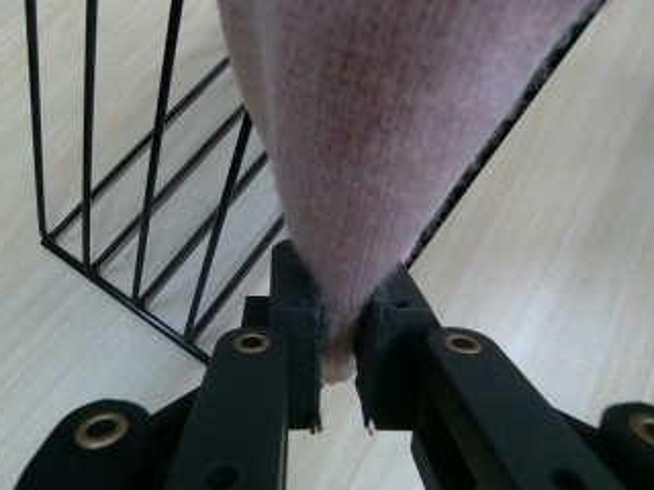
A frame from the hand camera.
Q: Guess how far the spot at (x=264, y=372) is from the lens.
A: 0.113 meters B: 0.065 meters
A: B: 0.065 meters
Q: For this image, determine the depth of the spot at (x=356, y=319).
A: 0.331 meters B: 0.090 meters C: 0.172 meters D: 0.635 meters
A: B: 0.090 meters
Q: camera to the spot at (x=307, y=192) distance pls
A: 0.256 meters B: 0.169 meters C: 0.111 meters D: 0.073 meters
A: D: 0.073 meters
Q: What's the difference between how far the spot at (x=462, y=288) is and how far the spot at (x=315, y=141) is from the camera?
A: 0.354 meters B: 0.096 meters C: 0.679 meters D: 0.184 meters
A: D: 0.184 meters
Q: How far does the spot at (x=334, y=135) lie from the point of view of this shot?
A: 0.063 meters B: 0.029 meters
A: A: 0.063 meters
